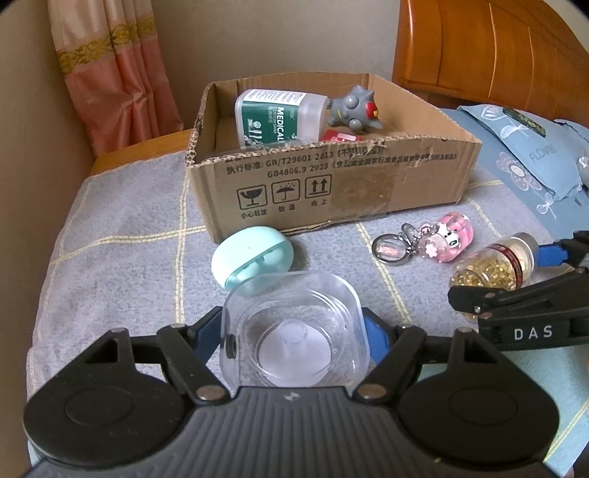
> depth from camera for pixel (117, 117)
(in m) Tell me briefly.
Pixel (117, 117) is at a depth of 0.488 m.
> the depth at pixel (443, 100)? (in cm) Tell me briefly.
Measured from the camera, pixel (443, 100) is 69.1 cm away.
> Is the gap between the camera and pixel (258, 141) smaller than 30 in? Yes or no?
Yes
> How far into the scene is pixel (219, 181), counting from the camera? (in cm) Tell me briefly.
Pixel (219, 181) is at a depth of 17.3 cm.
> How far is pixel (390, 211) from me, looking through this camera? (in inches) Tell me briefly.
The distance from the camera to pixel (390, 211) is 9.3 in.
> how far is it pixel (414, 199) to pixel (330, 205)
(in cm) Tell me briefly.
In the real scene, pixel (414, 199) and pixel (330, 205) are separated by 8.4 cm, point to point.
